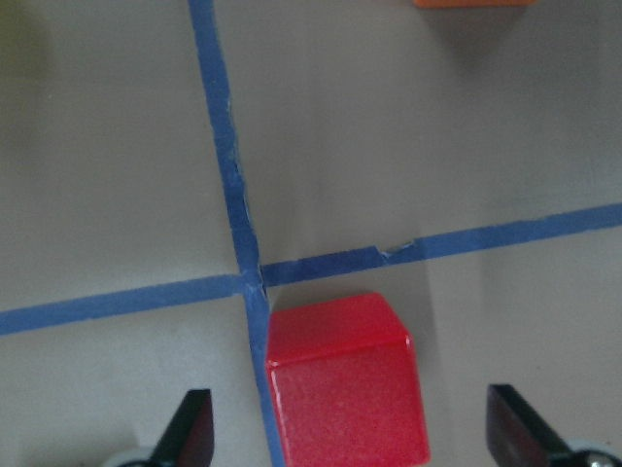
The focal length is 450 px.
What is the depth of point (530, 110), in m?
0.187
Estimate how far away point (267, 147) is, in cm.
18.3
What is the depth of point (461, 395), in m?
0.205
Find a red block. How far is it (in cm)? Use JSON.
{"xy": [342, 367], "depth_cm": 14.8}
